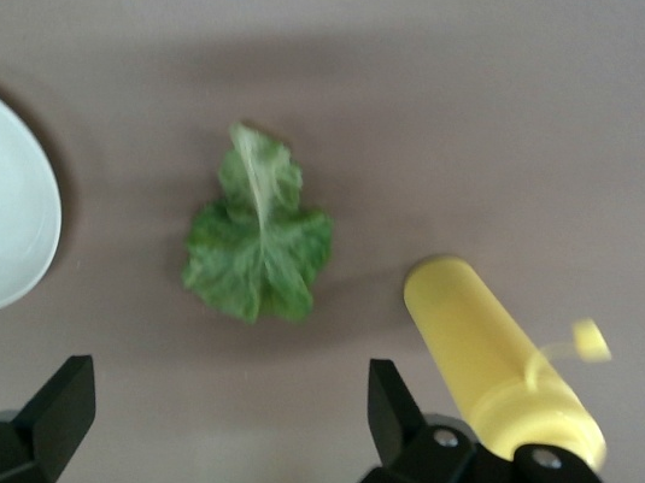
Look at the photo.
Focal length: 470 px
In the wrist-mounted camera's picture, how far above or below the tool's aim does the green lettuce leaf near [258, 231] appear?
0.5 inches up

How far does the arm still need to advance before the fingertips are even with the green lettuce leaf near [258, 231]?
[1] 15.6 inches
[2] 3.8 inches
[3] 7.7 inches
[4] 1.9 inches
3

